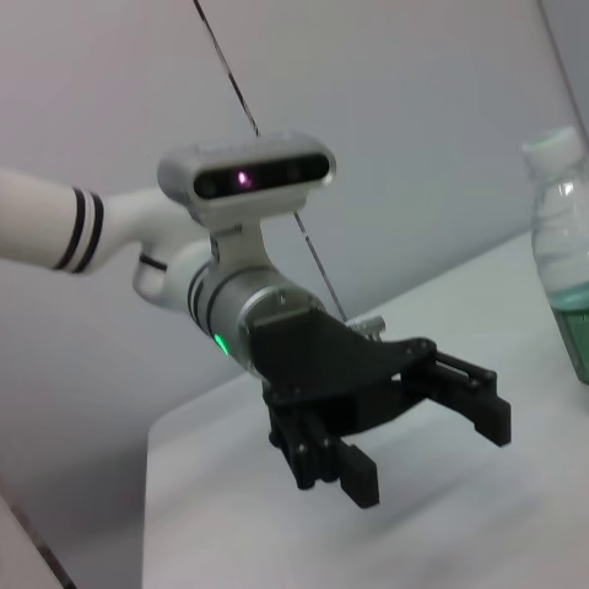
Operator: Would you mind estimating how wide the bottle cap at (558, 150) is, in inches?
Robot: 0.8in
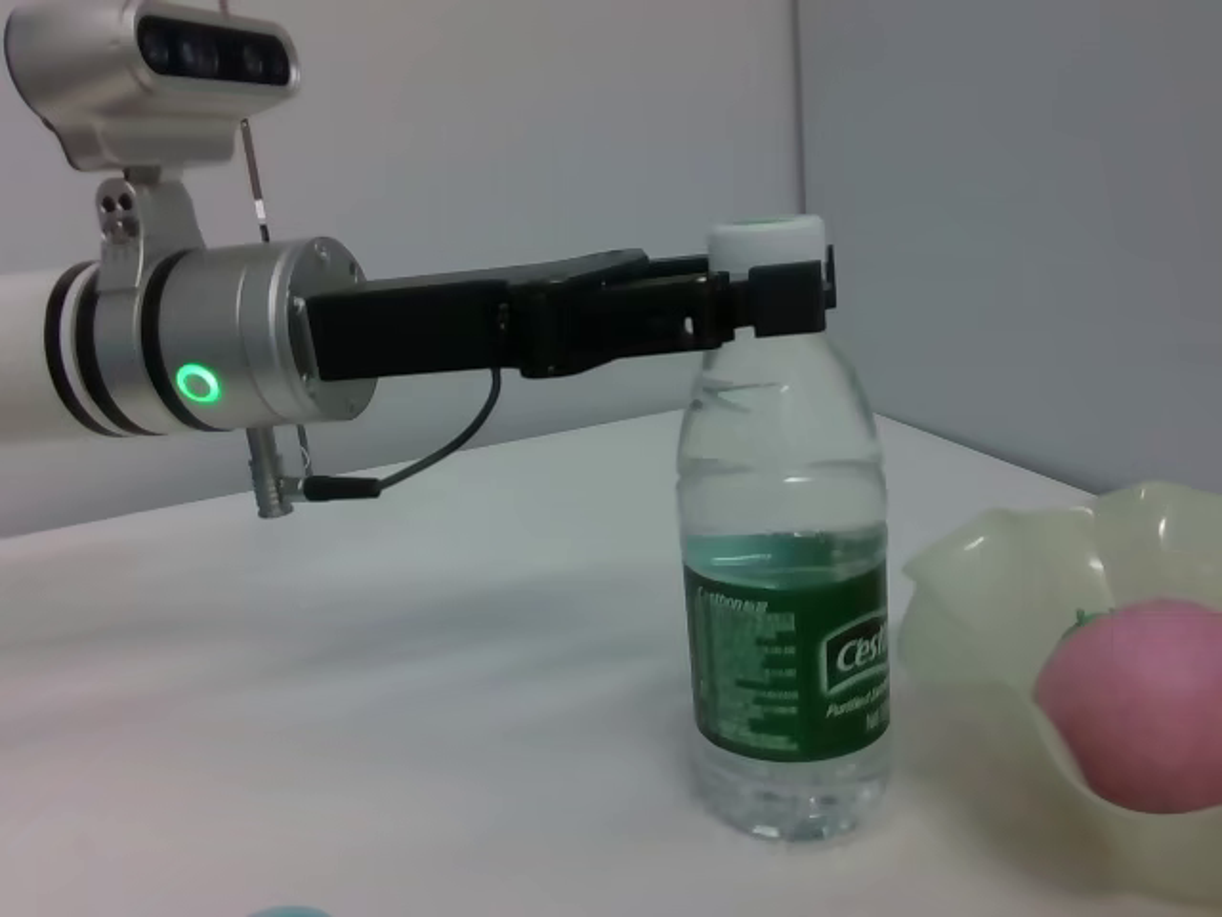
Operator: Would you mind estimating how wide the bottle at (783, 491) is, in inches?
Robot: 2.2in
